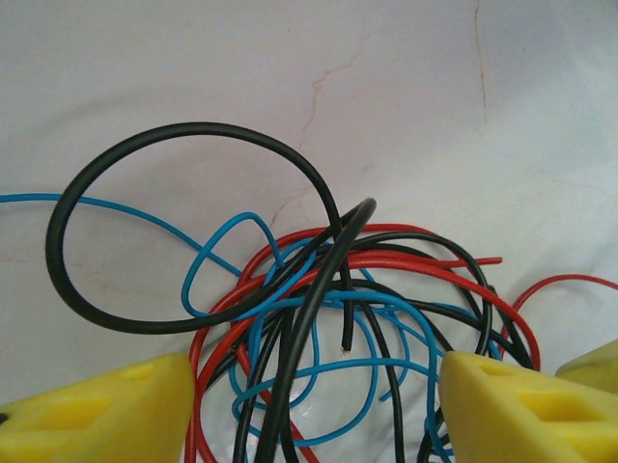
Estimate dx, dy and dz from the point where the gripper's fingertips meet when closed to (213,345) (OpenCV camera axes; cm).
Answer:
(-3.3, 0.3, 3.0)

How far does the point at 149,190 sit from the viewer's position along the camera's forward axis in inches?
4.74

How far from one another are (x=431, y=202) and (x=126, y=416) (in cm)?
15.0

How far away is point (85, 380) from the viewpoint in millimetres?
78

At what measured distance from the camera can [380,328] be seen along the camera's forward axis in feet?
0.51

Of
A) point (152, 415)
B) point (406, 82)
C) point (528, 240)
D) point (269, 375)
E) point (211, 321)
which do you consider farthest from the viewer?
point (528, 240)

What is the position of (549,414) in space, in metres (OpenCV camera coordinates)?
(0.046, 0.035, 0.072)

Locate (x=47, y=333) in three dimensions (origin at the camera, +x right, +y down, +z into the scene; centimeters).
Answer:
(-7.2, 2.8, 10.4)

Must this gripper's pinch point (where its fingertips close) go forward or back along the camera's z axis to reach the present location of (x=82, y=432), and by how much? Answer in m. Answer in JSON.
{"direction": "back", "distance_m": 0.035}

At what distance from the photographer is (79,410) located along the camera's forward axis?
71 mm

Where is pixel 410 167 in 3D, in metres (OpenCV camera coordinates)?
(0.046, -0.029, 0.173)

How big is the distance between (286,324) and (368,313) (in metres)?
0.04

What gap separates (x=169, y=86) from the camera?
12.7 centimetres

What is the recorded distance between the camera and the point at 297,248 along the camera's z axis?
0.14 meters

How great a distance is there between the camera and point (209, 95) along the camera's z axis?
0.13 m

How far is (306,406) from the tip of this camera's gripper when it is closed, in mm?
52

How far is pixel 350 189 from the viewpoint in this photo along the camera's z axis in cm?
15.6

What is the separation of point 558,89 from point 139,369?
277 mm

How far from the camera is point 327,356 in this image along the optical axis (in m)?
0.14

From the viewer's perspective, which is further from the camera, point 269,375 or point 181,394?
point 269,375

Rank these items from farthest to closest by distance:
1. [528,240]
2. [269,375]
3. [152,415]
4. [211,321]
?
[528,240]
[269,375]
[211,321]
[152,415]

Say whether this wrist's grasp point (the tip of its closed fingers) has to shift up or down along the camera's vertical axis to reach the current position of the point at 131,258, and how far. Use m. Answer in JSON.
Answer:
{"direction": "up", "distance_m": 0.026}

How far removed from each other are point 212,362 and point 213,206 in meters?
0.05

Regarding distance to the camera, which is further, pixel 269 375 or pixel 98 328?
pixel 269 375

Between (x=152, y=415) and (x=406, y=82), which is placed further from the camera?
(x=406, y=82)

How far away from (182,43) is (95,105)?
0.123ft

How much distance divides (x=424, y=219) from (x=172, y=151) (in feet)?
0.36
